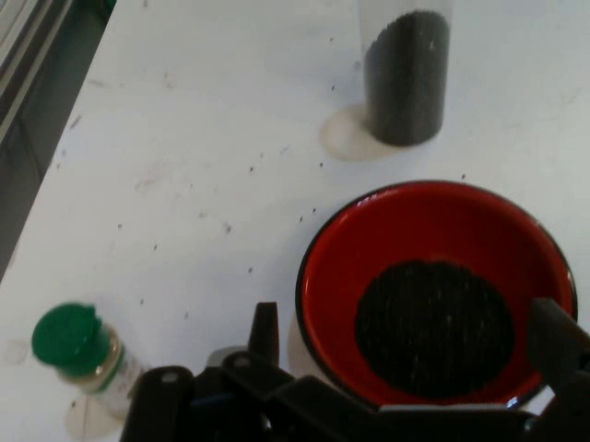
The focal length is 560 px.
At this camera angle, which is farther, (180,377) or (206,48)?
(206,48)

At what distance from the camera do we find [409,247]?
388 millimetres

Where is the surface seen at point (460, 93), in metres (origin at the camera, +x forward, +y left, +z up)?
(0.489, -0.144, 0.112)

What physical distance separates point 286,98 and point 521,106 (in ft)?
0.675

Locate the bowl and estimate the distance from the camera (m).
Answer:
[434,290], 0.372 m

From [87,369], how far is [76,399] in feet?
0.342

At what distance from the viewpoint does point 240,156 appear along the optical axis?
49.3 cm

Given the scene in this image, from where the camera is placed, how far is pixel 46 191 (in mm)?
508

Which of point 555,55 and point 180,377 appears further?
point 555,55

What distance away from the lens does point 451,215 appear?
0.369m

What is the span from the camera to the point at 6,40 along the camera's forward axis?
2.240 ft

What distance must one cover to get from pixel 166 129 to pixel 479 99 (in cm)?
28.4

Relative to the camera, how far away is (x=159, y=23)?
2.061 ft

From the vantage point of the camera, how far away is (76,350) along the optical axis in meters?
0.293

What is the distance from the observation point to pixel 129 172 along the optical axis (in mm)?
504

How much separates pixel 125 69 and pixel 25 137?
25.9 cm

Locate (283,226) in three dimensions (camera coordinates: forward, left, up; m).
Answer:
(0.442, 0.009, -0.004)

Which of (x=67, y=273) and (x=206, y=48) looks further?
(x=206, y=48)
